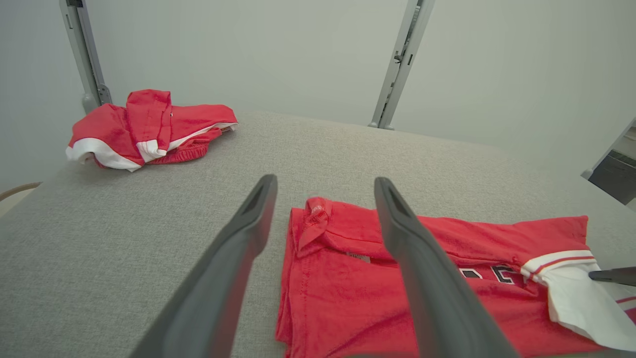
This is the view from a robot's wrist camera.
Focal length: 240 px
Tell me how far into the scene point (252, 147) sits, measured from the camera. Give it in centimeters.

39.5 cm

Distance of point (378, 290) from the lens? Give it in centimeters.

22.6 cm

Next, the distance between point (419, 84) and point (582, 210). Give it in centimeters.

61.2 cm

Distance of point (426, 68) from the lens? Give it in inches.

33.6 in

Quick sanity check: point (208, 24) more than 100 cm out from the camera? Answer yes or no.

no

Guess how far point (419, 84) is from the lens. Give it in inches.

34.8 in

